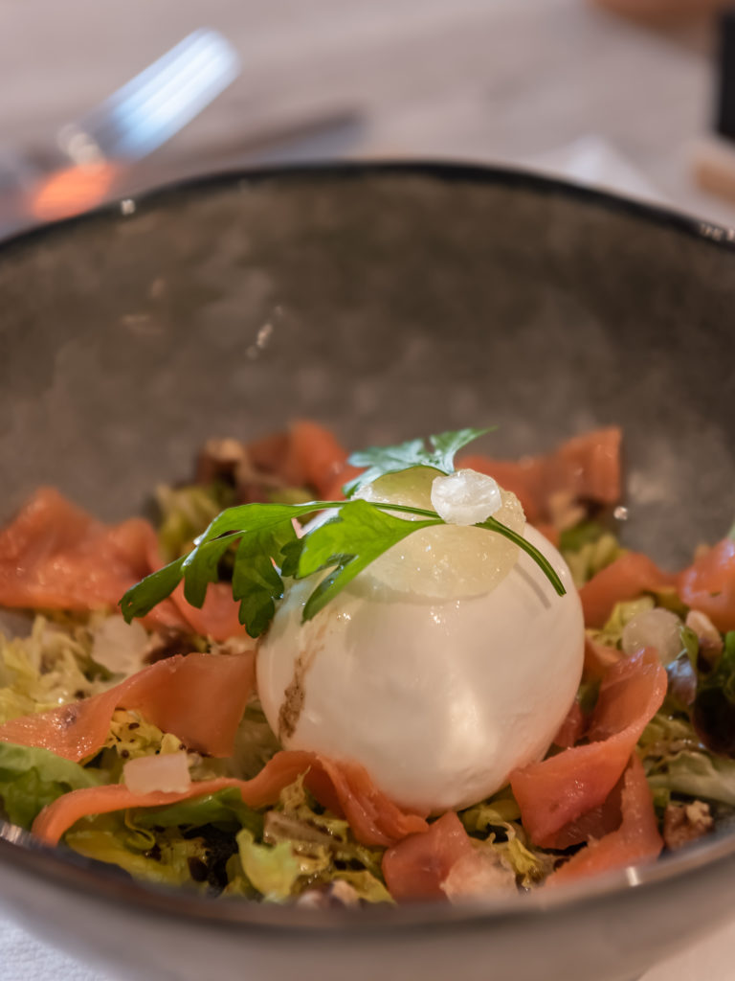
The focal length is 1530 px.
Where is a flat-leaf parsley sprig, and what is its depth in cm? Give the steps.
Location: (312, 550)
Endpoints: (123, 602), (484, 433)
Span in the image = sqrt((484 - 123)^2 + (602 - 433)^2) = 399 px
Physical span: about 8.2 cm
Depth = focal length * physical span / span in the image = 1530 * 8.2 / 399 = 31.4 cm
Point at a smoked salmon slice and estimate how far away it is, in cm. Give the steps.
Location: (253, 794)
Endpoints: (38, 815), (417, 815)
Span in the image = 417 - 38 = 379 px
Physical span: about 7.6 cm
Depth = focal length * physical span / span in the image = 1530 * 7.6 / 379 = 30.7 cm
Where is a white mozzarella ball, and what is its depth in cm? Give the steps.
Location: (429, 681)
Endpoints: (260, 698), (581, 663)
Span in the image = sqrt((581 - 260)^2 + (698 - 663)^2) = 323 px
Physical span: about 6.6 cm
Depth = focal length * physical span / span in the image = 1530 * 6.6 / 323 = 31.3 cm
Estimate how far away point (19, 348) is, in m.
0.393
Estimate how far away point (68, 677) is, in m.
0.356
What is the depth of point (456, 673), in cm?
30.8
